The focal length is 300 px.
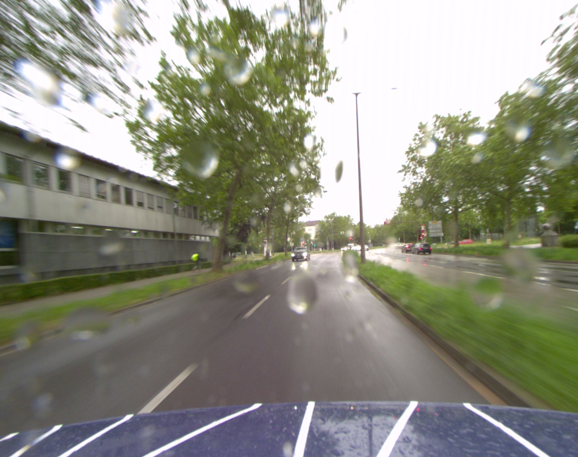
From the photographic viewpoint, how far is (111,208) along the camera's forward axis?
80.8 ft

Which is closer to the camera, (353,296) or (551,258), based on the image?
(353,296)

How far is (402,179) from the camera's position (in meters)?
40.1

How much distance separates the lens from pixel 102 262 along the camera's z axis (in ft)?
78.0

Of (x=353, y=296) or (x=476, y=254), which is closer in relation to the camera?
(x=353, y=296)

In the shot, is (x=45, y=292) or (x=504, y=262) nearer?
(x=45, y=292)

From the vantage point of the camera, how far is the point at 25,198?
60.1 feet

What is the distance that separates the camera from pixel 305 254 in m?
34.8

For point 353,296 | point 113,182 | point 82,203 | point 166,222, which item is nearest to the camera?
point 353,296

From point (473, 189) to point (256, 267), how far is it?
889 inches

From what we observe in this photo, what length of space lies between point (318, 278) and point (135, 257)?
19.2 metres

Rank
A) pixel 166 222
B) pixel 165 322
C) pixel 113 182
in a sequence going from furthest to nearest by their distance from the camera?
1. pixel 166 222
2. pixel 113 182
3. pixel 165 322

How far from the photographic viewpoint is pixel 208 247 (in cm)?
4213

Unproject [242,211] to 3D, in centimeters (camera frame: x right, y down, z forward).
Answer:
(-345, -127, 2416)

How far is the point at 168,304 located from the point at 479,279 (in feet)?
38.5

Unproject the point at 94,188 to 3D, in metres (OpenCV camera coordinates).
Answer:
(-13.78, -2.72, 23.22)

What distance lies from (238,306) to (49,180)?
1774 cm

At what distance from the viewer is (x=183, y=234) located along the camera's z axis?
3601cm

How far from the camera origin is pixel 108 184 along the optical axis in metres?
24.6

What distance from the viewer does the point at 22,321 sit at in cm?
796

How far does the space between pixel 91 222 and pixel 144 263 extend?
23.0ft

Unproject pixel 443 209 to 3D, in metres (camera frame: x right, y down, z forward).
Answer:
(20.08, -2.38, 37.75)

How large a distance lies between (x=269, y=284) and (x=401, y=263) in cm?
1281
